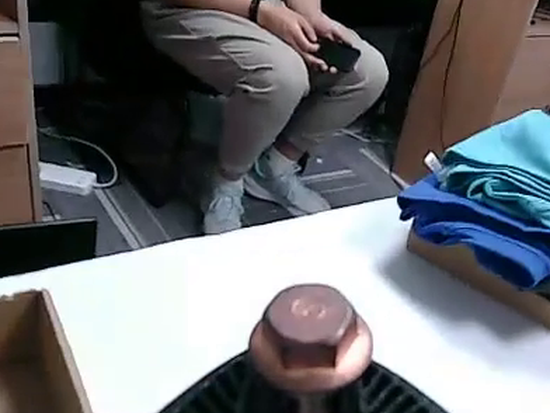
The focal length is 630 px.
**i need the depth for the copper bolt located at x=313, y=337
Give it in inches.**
4.3

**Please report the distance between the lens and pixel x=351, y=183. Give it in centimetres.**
210.0

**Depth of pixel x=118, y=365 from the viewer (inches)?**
15.2

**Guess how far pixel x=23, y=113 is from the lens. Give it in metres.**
1.130

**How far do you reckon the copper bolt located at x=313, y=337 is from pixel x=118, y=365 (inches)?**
11.9

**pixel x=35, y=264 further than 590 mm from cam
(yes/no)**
Yes

